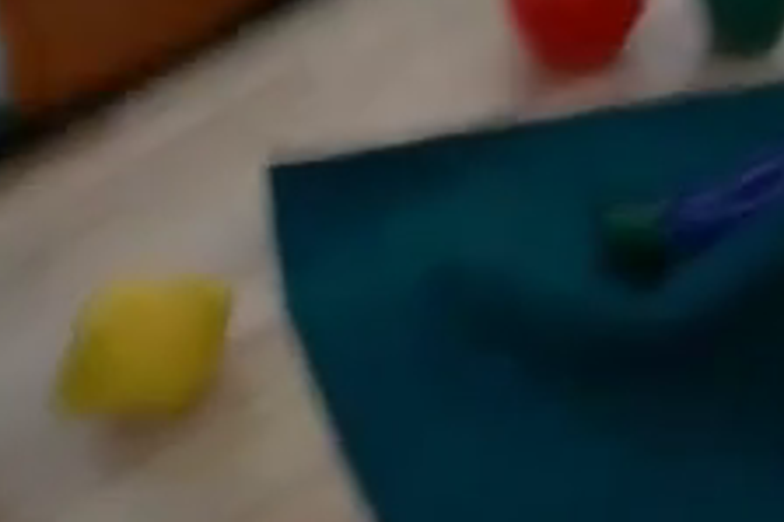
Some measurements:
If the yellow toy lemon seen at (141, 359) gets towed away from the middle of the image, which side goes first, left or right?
left
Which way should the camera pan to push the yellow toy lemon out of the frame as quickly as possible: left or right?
right
